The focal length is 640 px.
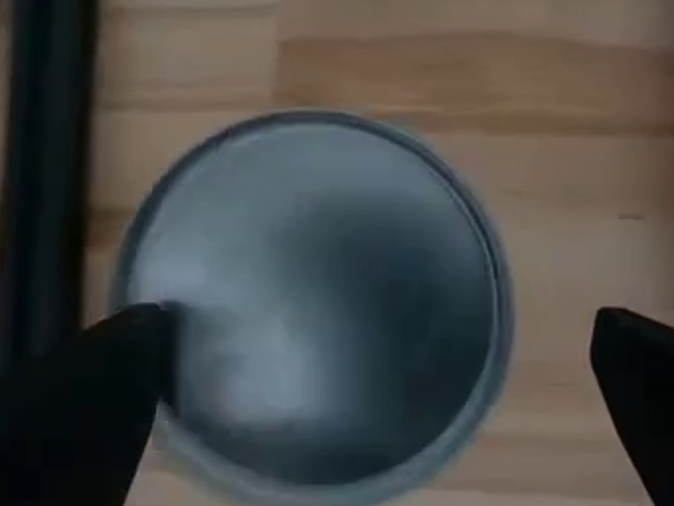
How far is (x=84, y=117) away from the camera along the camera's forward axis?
0.675 ft

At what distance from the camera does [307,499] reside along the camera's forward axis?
11.2 centimetres

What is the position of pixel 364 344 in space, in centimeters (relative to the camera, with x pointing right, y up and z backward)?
(0.5, -1.6, -11.4)

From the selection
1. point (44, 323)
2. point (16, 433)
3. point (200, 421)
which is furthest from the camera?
point (44, 323)

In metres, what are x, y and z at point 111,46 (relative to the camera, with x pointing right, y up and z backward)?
(-0.076, 0.070, -0.212)

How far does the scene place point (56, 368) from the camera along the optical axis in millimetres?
79

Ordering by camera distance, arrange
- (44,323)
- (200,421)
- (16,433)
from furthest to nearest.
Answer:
(44,323) → (200,421) → (16,433)

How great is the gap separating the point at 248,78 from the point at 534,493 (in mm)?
162

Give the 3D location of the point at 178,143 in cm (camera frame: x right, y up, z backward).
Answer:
(-5.2, 3.6, -21.0)

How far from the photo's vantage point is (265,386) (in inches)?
4.49

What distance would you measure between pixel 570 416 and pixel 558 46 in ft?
0.390

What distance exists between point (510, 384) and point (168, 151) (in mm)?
134

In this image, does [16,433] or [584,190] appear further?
[584,190]

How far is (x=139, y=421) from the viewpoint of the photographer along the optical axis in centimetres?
9.7

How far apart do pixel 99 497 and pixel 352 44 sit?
0.165m

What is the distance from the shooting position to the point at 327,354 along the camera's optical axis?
0.375ft

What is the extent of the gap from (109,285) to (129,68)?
73mm

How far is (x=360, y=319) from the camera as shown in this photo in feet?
0.376

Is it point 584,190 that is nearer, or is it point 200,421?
point 200,421

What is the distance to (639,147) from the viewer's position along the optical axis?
0.205 m

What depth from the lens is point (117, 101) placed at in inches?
8.34

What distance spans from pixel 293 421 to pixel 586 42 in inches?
6.38
